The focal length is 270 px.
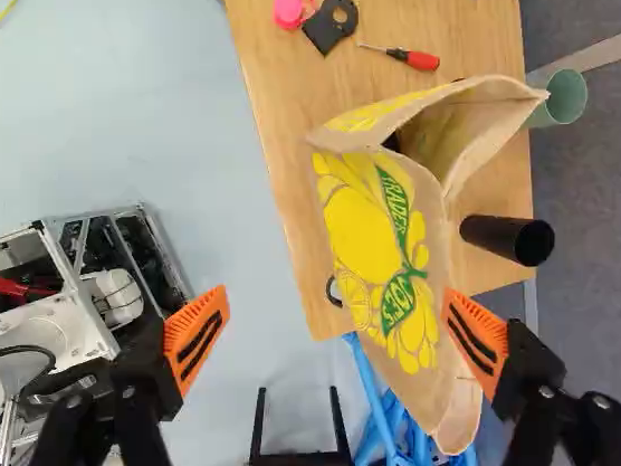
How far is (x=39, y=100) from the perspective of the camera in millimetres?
1105

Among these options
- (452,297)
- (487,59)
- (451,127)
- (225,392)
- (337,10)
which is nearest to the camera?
(452,297)

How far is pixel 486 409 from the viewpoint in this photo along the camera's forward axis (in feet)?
3.583

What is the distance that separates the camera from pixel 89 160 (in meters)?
1.161

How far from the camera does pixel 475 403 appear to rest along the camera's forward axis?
1.168 ft

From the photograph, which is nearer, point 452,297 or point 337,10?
point 452,297

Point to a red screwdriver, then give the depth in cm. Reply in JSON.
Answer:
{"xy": [419, 59], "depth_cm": 51.9}

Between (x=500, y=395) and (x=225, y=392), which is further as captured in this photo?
(x=225, y=392)

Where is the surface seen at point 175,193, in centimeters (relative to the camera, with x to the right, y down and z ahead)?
(-58.0, -16.8, 121.3)

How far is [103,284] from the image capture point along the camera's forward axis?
81.8 cm

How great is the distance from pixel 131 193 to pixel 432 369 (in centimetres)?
130.2

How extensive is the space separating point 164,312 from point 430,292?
1.157m

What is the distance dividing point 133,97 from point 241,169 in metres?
0.490

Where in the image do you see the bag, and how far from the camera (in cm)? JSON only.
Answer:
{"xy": [380, 247], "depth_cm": 42.4}

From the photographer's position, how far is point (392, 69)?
0.537 metres

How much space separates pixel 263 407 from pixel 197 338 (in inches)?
55.30

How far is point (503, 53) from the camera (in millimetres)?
570

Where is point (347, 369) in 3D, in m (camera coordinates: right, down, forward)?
(0.207, 0.753, 1.449)

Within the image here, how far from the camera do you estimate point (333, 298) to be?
61.5 cm
